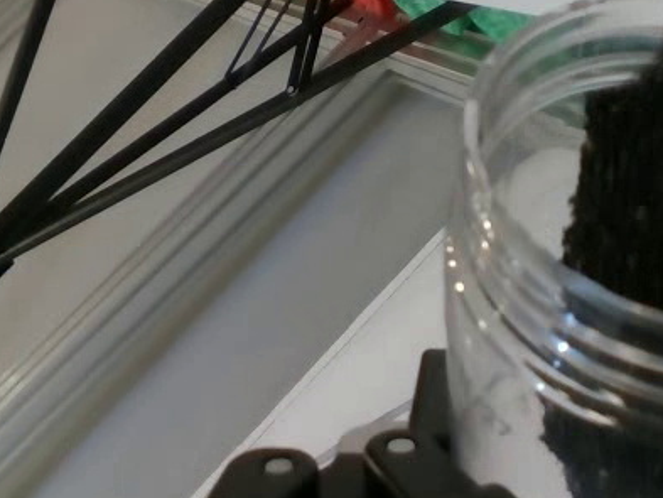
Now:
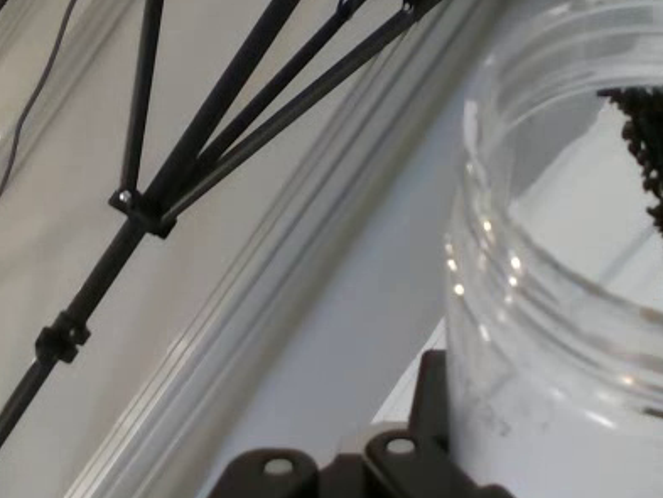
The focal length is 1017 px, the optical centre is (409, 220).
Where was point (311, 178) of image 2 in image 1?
[169, 239]
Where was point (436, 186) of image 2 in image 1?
[294, 269]
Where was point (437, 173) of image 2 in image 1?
[298, 255]
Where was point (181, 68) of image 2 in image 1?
[60, 102]
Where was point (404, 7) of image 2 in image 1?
[287, 90]
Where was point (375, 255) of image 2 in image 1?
[220, 329]
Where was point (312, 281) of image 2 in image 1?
[151, 345]
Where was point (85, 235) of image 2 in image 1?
out of view
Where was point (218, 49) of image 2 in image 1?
[102, 91]
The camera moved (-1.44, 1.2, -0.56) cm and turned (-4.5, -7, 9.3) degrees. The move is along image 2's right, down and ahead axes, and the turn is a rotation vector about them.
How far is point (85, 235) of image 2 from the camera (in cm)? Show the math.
Same point in image 1: out of view, so can't triangulate
Estimated depth ≈ 220.6 cm
